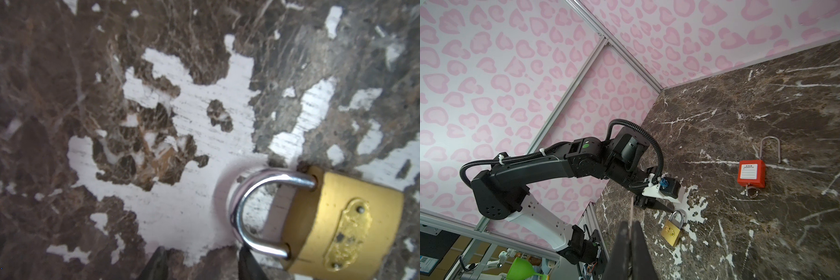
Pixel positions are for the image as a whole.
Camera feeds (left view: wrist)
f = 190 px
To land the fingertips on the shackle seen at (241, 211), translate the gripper two centimetres to the right, two centimetres up and one centimetre forward.
